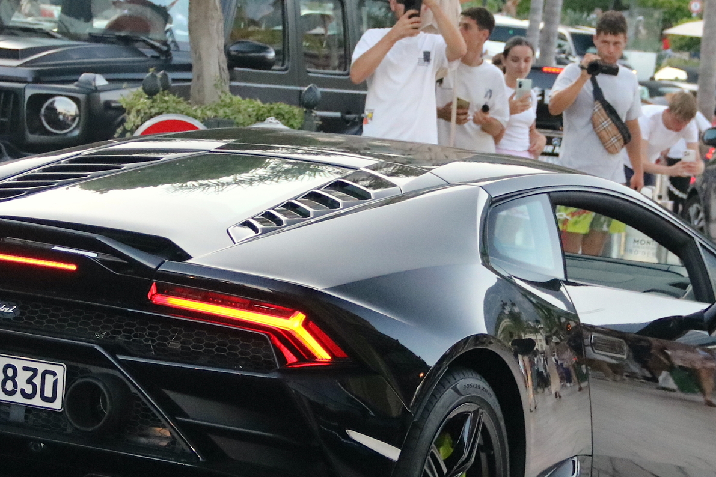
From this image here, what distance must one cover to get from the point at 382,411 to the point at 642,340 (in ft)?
5.20

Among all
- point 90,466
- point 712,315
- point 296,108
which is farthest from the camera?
point 296,108

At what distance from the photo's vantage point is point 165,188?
522cm

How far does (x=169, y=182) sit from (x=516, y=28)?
34.1 metres

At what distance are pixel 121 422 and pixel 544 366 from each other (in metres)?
1.31

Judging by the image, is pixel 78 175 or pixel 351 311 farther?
pixel 78 175

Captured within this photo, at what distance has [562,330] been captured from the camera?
5440 millimetres

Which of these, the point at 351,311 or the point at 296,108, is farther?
the point at 296,108

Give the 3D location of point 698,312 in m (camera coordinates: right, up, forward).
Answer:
(1.10, -0.24, 6.32)

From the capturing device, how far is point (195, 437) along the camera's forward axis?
448 centimetres

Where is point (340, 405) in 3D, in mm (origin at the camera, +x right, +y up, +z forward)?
(-40, -385, 4504)

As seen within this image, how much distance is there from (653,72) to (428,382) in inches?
1940

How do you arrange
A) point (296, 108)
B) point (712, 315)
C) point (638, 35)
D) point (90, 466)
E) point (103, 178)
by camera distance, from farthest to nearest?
point (638, 35) → point (296, 108) → point (712, 315) → point (103, 178) → point (90, 466)

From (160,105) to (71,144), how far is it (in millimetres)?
879

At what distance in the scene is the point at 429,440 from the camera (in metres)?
4.71

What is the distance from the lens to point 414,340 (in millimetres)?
4707

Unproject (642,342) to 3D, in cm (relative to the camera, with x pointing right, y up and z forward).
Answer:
(86, -32, 592)

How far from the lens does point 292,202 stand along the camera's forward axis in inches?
201

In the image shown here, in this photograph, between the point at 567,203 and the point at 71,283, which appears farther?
the point at 567,203

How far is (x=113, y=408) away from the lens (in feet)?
14.8

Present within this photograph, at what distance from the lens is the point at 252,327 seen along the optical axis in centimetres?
450

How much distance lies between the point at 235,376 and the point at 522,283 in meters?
1.17

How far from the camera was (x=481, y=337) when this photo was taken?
4.96m
